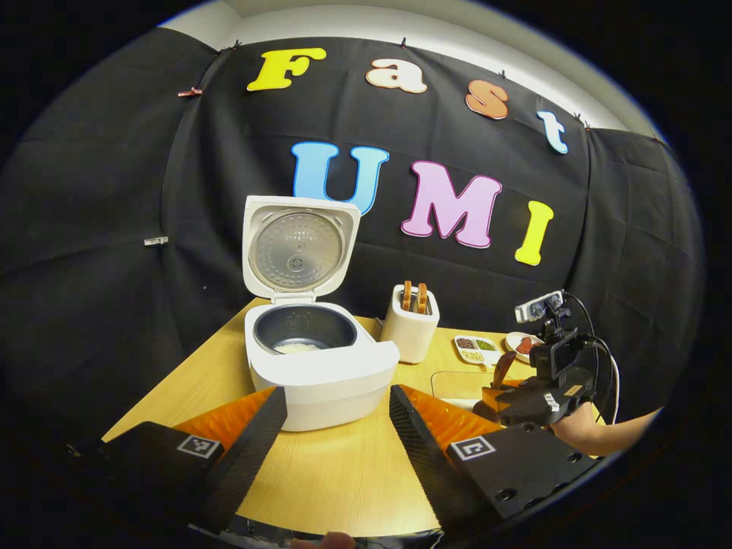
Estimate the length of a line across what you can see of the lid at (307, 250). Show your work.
True size ≈ 22.8 cm
Endpoints: (243, 247), (350, 253)
Size in pixels = sqrt((350 - 243)^2 + (253 - 247)^2) = 107 px
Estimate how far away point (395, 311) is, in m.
0.559
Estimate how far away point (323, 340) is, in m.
0.548
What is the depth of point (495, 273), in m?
0.801
